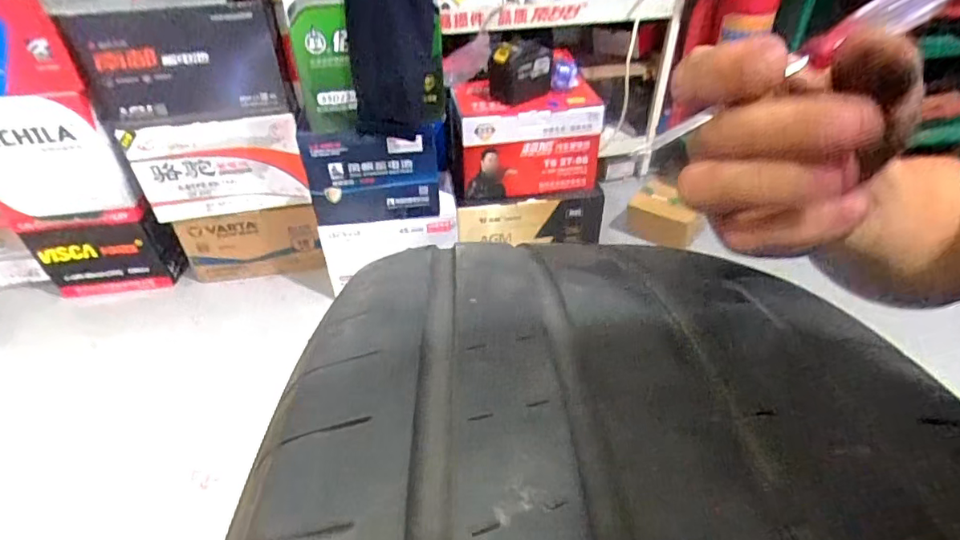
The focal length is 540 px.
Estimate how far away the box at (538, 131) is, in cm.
105.3
